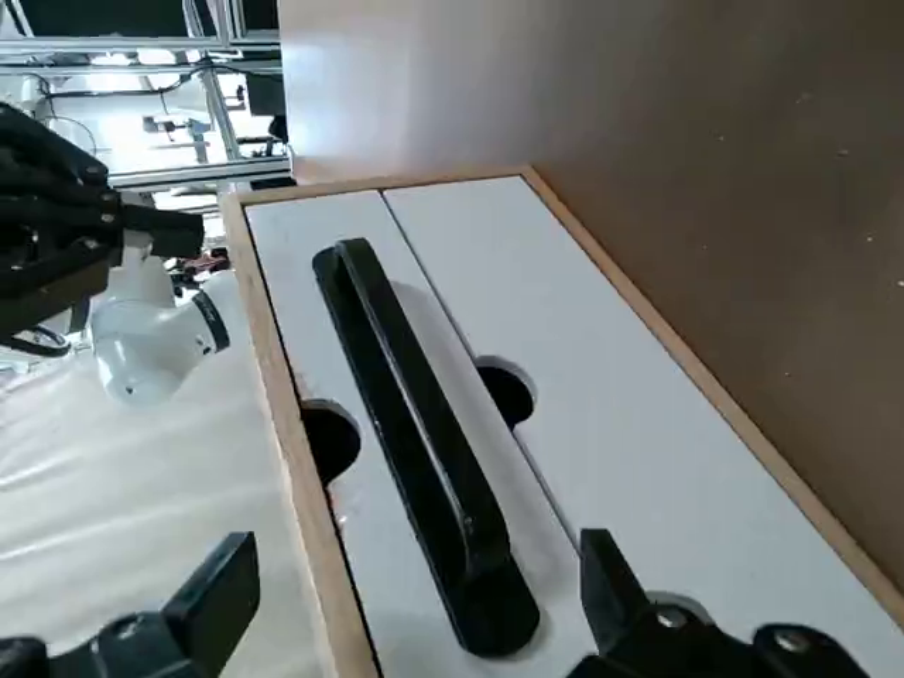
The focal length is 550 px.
side offset from the gripper to the drawer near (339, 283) ... left by 4.7 centimeters
vertical gripper jog to the drawer in wrist frame ... up by 7.0 centimeters
fingertip plane to the drawer ... 11.8 centimeters
